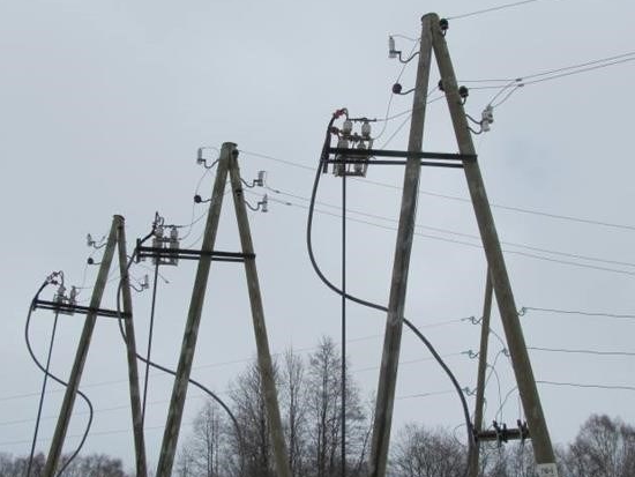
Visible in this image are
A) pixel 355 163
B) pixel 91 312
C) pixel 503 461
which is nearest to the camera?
pixel 355 163

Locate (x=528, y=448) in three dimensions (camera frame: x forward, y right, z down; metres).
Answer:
(56.97, 16.40, 16.35)

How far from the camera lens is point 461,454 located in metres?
48.8

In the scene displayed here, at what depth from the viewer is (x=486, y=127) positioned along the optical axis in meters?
7.78

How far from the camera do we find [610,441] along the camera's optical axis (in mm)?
56853

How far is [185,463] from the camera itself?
5440cm

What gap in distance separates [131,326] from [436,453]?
136 ft

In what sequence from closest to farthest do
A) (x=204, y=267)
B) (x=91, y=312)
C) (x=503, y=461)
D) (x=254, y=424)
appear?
(x=204, y=267) < (x=91, y=312) < (x=254, y=424) < (x=503, y=461)

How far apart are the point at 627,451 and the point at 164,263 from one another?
172 feet

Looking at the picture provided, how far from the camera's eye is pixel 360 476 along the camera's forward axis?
129 feet

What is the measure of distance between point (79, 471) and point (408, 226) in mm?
74119

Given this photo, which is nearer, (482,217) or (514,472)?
(482,217)

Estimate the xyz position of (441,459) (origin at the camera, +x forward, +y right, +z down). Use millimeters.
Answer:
(47596, 8056, 14312)

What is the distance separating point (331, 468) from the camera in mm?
32307

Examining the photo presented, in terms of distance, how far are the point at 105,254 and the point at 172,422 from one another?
174 inches

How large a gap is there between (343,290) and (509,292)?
1551mm

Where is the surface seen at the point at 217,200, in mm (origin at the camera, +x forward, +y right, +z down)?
(10499, -1422, -543)

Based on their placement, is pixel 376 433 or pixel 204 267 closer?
pixel 376 433

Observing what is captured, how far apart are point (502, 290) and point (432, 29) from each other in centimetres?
288

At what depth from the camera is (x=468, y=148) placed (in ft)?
23.8

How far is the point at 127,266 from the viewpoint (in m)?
12.5

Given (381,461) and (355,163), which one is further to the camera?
(355,163)

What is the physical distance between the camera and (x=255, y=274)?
1030cm
